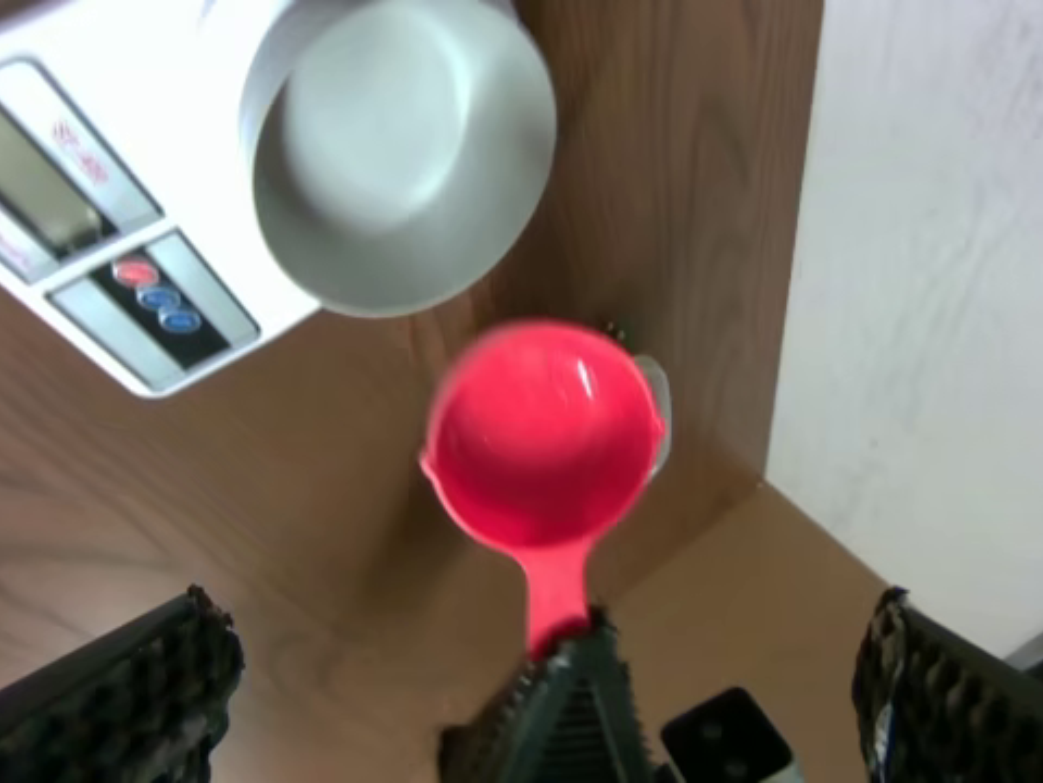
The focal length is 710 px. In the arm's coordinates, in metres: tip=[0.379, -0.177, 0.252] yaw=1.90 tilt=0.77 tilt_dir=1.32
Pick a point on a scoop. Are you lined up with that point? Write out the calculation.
Scoop: at (544, 431)
Where the gripper would land if lowered straight down: (70, 51)
Error right in the image: about 0.056 m
Error up in the image: about -0.071 m
Image right, in the arm's axes = (cos(yaw), sin(yaw)) = (cos(1.90), sin(1.90)) = (-0.323, 0.946)
Image up, in the arm's axes = (-sin(yaw), cos(yaw)) = (-0.946, -0.323)
Move = error right * image right + error up * image up = 0.056 * (-0.323, 0.946) + (-0.071) * (-0.946, -0.323) = (0.049, 0.076) m
Goal = tip + move = (0.379, -0.177) + (0.049, 0.076) = (0.428, -0.101) m
Distance to move = sqrt(0.049^2 + 0.076^2) = 0.090 m
Lined up (within 0.02 m)? 0.090 >= 0.02, so no
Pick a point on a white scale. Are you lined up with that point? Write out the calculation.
White scale: at (57, 138)
Where the gripper would land if lowered straight down: (70, 51)
Error right in the image: about -0.016 m
Error up in the image: about -0.025 m
Image right, in the arm's axes = (cos(yaw), sin(yaw)) = (cos(1.90), sin(1.90)) = (-0.323, 0.946)
Image up, in the arm's axes = (-sin(yaw), cos(yaw)) = (-0.946, -0.323)
Move = error right * image right + error up * image up = -0.016 * (-0.323, 0.946) + (-0.025) * (-0.946, -0.323) = (0.029, -0.007) m
Goal = tip + move = (0.379, -0.177) + (0.029, -0.007) = (0.408, -0.184) m
Distance to move = sqrt(0.029^2 + (-0.007)^2) = 0.030 m
Lined up (within 0.02 m)? 0.030 >= 0.02, so no
